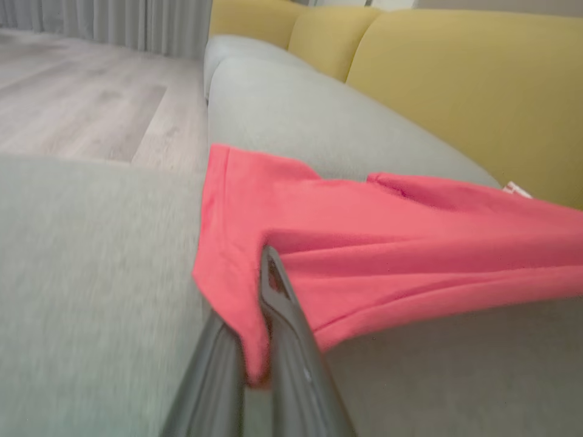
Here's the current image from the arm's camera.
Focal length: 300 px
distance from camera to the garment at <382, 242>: 167 mm
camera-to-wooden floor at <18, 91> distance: 1240 mm
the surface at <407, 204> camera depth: 220 mm
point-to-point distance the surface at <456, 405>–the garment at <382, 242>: 80 mm
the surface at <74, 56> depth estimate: 2054 mm
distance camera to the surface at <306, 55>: 1966 mm
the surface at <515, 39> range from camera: 736 mm
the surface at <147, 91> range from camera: 1745 mm
